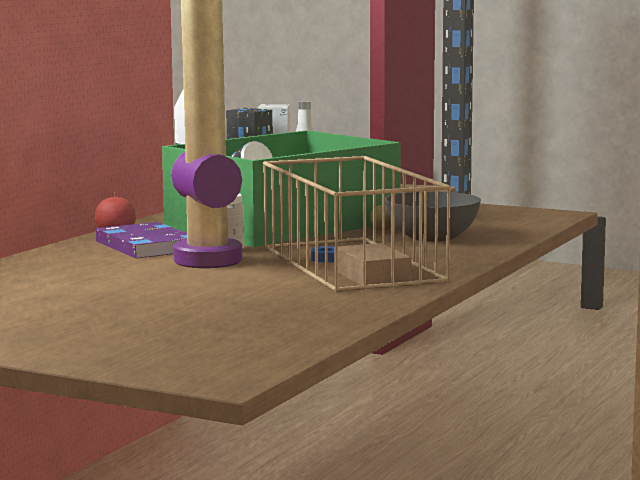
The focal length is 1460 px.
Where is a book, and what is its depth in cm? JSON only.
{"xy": [141, 239], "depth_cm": 279.2}
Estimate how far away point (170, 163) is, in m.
3.02
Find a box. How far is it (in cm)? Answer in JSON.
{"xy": [373, 264], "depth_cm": 250.4}
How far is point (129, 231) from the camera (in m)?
2.87
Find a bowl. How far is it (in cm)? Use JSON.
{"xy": [457, 213], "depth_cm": 283.9}
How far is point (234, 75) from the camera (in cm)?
639.6
